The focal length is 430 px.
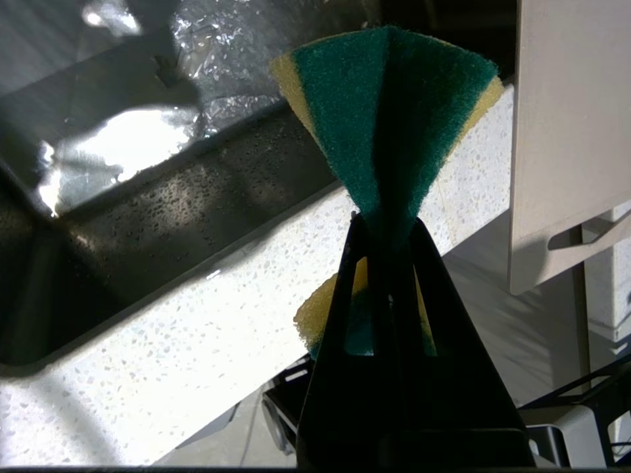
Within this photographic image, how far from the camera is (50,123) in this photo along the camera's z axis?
0.38 m

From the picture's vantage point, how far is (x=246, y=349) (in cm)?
28.4

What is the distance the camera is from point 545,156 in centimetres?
35.7

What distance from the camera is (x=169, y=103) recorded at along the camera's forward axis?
1.364ft

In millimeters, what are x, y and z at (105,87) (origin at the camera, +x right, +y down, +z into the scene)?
(-184, -131, 393)

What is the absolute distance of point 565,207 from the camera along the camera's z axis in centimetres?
38.7

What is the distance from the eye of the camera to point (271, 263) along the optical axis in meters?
0.27

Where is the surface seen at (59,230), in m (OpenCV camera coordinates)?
(-0.224, -0.006, 0.394)

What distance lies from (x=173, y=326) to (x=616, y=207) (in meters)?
0.45

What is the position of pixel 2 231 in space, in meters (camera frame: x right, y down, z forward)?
(-0.227, -0.004, 0.329)

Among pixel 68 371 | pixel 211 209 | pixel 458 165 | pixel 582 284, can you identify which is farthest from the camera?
pixel 582 284

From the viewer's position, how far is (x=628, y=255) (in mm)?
469

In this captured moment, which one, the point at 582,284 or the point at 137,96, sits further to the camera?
the point at 582,284

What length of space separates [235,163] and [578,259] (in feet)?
1.19

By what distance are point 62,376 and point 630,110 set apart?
1.639 ft

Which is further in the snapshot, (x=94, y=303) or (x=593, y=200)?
(x=593, y=200)

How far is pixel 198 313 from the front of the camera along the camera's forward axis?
0.861 feet

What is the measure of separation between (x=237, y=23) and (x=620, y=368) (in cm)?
58.2

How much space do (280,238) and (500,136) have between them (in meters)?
0.20

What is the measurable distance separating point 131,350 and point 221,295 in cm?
5.8

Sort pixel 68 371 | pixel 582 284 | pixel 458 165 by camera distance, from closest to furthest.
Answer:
1. pixel 68 371
2. pixel 458 165
3. pixel 582 284

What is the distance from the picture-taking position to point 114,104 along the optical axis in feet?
1.31
